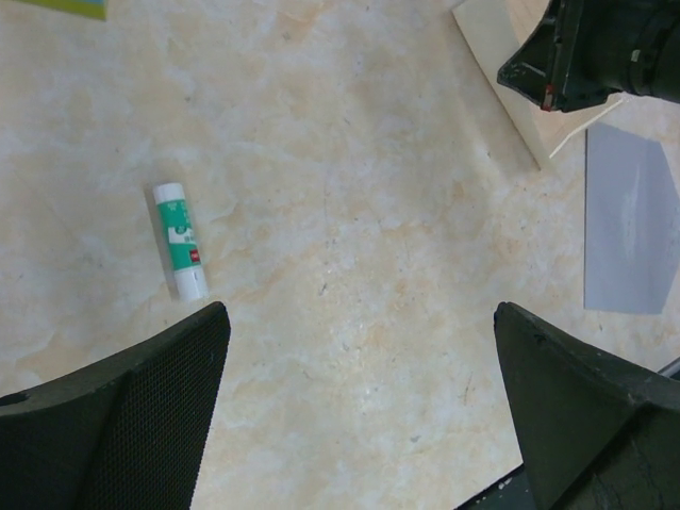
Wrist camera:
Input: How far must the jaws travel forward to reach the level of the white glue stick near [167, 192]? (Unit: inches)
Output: 6.1 in
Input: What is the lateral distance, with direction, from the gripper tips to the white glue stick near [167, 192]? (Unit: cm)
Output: left: 13.3 cm
